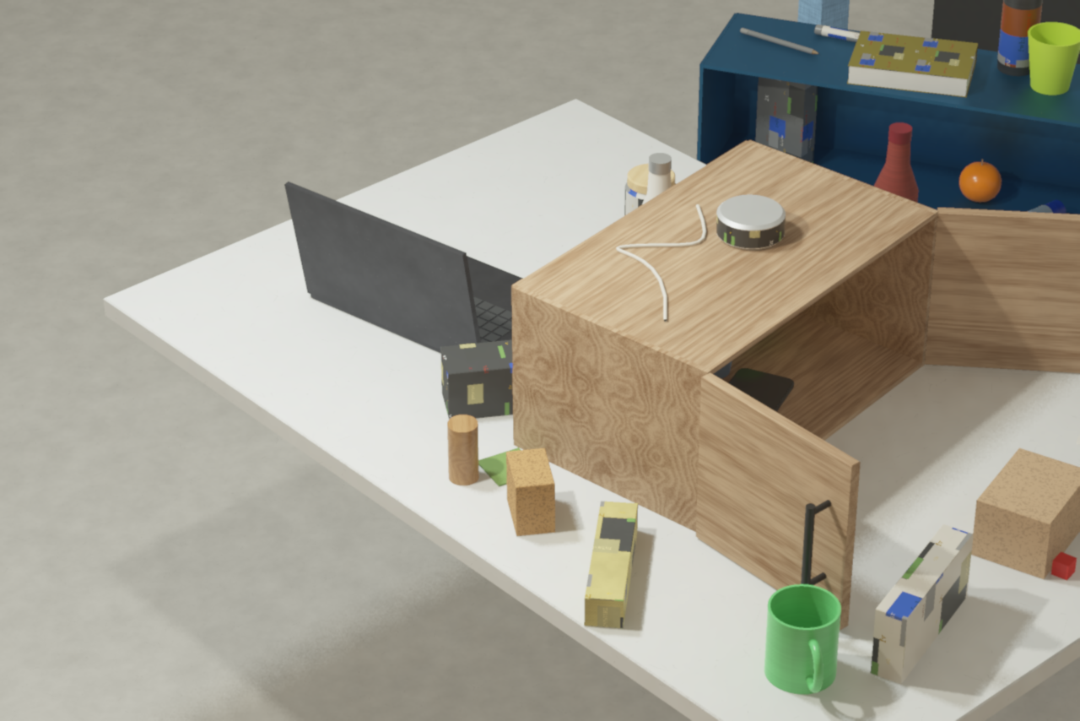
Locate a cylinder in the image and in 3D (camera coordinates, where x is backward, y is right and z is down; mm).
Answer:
(462, 450), at (-3298, -94, 109)

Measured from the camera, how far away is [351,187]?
18.803 ft

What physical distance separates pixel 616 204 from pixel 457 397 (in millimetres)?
592

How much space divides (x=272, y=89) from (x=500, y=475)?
9.597ft

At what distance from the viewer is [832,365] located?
11.610 ft

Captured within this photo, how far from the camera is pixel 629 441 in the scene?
325.4cm

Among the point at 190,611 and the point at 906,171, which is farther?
the point at 190,611

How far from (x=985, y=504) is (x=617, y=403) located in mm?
448

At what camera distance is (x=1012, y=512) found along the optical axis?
10.314 feet

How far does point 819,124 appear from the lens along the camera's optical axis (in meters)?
4.489

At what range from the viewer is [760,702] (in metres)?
2.983

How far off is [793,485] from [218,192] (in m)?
2.876

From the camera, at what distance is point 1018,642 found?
3.070 meters

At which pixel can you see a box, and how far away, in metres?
(921, 604), 2.990 metres

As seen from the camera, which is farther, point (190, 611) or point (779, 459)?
point (190, 611)

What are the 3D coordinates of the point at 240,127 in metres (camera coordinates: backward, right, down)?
(-5.957, -0.657, -0.509)

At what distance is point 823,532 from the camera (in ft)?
9.973

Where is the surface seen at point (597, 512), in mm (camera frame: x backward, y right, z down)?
(-3279, 70, 184)

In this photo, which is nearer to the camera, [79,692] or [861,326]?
[861,326]
